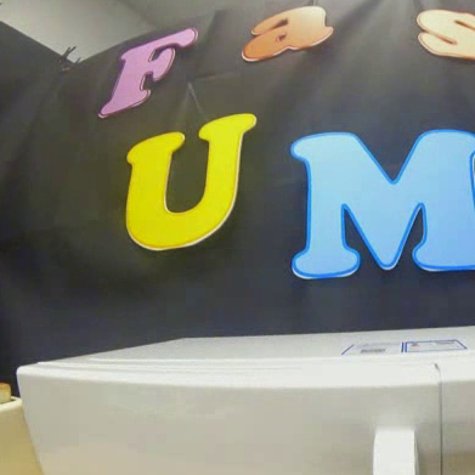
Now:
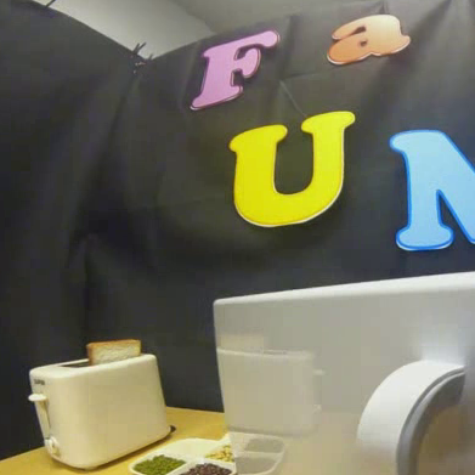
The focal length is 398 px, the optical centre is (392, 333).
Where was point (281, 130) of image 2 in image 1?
[178, 138]
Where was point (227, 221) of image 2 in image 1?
[119, 243]
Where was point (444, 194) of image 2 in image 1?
[350, 210]
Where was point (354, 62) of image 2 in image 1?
[268, 58]
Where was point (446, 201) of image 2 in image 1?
[353, 217]
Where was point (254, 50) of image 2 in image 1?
[169, 50]
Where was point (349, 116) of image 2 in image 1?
[250, 119]
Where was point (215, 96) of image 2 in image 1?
[123, 102]
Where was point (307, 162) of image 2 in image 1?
[201, 173]
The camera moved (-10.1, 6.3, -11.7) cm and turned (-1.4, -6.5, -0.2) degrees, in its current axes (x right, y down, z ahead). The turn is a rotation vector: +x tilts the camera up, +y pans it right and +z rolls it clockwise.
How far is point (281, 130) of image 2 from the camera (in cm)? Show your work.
In image 1: (178, 138)
Lens distortion: too large to triangulate
Estimated depth ≈ 79.4 cm
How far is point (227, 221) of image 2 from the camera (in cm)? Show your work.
In image 1: (119, 243)
Lens distortion: too large to triangulate
Estimated depth ≈ 80.3 cm
